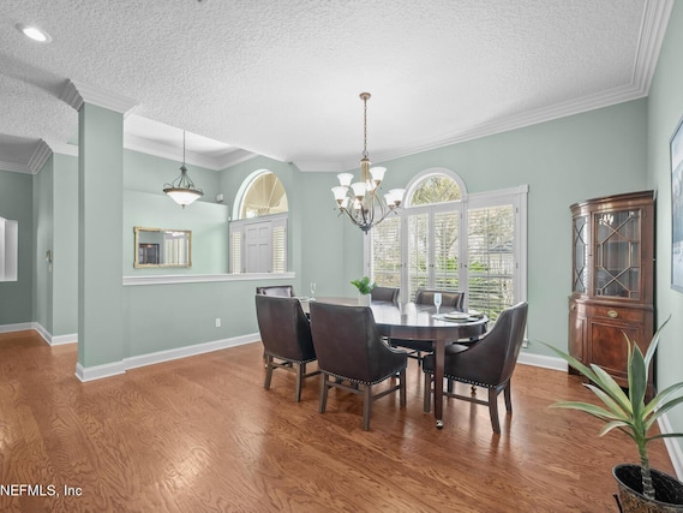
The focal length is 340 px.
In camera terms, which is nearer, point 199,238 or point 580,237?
point 580,237

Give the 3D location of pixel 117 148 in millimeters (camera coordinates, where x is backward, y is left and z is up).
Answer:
(-3659, 2424, 1164)

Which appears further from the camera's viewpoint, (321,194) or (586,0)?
(321,194)

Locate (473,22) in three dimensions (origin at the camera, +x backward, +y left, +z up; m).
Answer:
(-2.50, -0.95, 1.69)

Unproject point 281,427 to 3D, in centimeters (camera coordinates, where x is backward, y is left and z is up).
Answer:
(-252, 45, -126)

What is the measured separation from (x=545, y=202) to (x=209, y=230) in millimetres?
5958

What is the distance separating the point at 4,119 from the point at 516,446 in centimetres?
641

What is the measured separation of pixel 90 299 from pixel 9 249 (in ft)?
13.2

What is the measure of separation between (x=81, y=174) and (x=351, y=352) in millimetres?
3277

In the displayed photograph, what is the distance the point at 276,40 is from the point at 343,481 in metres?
3.08

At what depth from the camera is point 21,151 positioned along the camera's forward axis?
538cm

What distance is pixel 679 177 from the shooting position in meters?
2.05

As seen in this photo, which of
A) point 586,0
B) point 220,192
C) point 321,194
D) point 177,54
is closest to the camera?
point 586,0

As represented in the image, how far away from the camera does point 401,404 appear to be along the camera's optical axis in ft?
9.51

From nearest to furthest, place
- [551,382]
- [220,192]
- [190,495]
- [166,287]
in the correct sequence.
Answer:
[190,495]
[551,382]
[166,287]
[220,192]

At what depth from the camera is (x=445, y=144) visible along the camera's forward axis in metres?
4.80

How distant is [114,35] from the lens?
2.63 meters

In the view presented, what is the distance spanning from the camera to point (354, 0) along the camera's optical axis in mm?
2276

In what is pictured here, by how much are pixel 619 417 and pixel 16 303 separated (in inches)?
323

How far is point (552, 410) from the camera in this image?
2.84 m

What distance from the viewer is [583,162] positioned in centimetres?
377

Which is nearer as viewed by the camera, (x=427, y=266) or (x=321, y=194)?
(x=427, y=266)

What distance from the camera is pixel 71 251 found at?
5.13 m
